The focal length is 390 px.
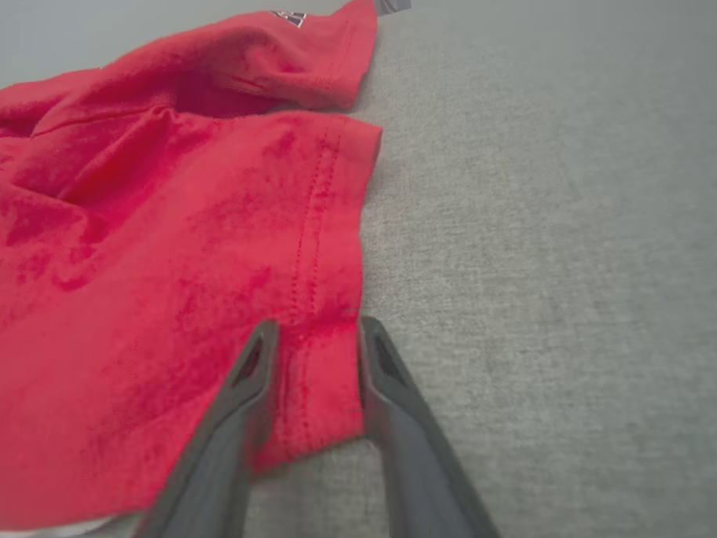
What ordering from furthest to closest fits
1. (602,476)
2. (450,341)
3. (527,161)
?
(527,161), (450,341), (602,476)

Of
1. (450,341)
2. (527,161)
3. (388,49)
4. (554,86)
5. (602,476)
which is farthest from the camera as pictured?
(388,49)

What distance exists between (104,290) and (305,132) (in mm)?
79

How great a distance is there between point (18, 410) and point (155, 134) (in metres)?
0.112

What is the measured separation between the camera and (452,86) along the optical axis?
0.173 meters

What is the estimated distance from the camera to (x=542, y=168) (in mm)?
130

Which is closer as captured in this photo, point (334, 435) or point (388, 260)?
point (334, 435)

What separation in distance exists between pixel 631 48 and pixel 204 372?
197 millimetres

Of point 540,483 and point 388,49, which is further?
point 388,49

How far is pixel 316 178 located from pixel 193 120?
0.066 meters

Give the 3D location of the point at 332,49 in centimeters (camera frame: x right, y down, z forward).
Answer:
(-1.3, -10.7, 19.8)

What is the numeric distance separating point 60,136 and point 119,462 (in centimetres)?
12.9

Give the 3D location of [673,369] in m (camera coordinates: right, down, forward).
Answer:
(0.065, 0.021, 0.086)

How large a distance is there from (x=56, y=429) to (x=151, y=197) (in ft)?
0.281

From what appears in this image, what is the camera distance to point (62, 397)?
0.082 metres

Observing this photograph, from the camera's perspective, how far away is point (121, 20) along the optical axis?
51.5cm

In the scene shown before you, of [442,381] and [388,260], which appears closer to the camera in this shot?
[442,381]

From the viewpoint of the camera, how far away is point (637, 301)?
3.80 inches

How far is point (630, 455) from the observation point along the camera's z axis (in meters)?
0.077

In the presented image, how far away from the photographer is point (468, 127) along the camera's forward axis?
0.498 feet

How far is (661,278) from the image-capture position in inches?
3.90

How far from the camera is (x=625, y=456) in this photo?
7.7cm

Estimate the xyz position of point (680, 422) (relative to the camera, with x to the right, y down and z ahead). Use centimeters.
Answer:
(6.3, 3.0, 7.9)
